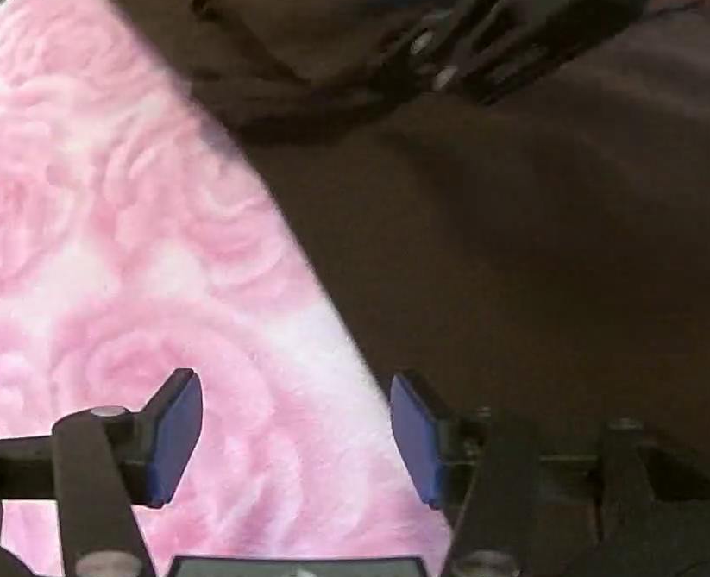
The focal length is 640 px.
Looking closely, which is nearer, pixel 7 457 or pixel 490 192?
pixel 7 457

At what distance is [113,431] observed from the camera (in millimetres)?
104

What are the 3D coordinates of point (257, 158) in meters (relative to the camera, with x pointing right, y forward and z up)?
(-0.046, 0.295, 0.061)

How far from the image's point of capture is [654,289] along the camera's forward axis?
0.826 ft

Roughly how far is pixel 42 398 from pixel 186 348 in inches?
2.68

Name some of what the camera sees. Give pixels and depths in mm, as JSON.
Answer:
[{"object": "dark garment", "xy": [612, 238], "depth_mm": 264}]

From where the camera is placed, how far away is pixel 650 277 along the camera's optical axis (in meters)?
0.254

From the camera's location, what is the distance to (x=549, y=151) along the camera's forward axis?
28.5cm

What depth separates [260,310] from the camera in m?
0.262

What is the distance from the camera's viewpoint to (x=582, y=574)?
0.211ft

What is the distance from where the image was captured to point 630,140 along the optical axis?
28.4 centimetres

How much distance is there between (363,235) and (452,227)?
0.038 metres

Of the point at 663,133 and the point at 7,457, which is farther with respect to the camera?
the point at 663,133

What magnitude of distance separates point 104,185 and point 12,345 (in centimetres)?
9.1

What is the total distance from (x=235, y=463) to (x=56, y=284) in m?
0.123

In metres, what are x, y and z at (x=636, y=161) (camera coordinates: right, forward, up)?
(0.134, 0.279, 0.058)

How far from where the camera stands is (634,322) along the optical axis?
24.7cm

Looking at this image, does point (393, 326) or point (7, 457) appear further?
point (393, 326)
